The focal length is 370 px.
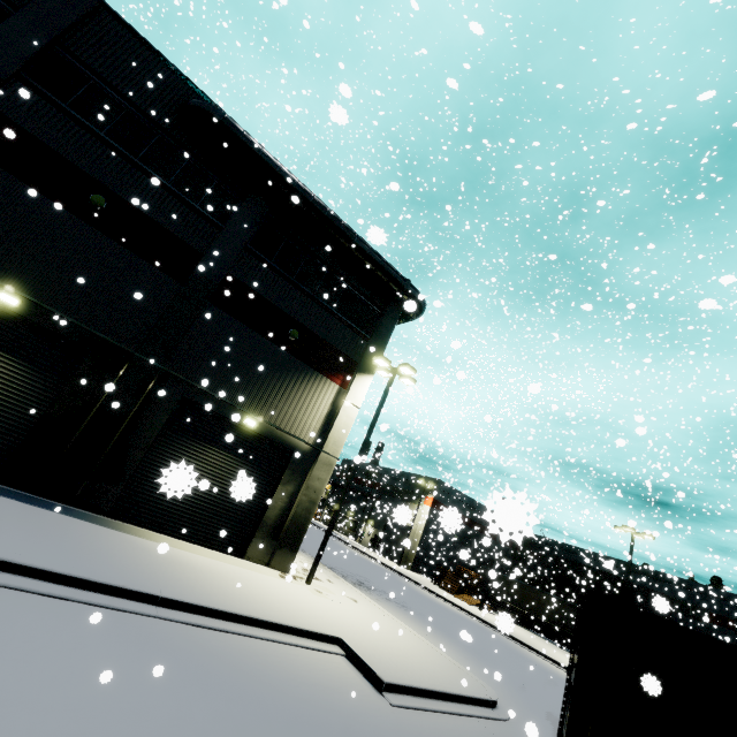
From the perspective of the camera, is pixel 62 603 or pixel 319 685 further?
pixel 319 685

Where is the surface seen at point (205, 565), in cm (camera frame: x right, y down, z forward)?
(-493, 597, 1114)

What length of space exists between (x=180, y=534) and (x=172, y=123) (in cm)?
1521

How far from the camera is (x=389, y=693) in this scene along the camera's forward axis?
847 cm

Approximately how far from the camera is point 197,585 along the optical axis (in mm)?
9297

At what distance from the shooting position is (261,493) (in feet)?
49.2

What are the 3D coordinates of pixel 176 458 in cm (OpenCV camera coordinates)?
(-694, 327, 1334)

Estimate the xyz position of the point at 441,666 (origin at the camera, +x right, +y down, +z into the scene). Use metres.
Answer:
(2.29, 9.33, 11.55)

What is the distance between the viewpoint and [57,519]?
954cm

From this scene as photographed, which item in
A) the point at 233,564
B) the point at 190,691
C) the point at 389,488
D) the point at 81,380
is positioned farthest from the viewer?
the point at 389,488

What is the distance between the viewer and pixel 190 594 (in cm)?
853

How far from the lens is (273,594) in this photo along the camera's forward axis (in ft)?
37.0

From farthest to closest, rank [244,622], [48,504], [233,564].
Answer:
[233,564] > [48,504] > [244,622]

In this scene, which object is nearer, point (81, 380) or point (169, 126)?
point (81, 380)

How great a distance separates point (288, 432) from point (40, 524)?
7.95 meters

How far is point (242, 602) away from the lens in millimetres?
9469

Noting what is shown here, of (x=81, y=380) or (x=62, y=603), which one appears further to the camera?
(x=81, y=380)

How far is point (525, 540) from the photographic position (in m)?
55.2

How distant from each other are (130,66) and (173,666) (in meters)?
18.1

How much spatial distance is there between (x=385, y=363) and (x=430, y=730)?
12.4 metres

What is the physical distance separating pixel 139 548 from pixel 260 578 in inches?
161

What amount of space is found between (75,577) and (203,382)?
14.7 feet

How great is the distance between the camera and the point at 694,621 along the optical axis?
3919 centimetres
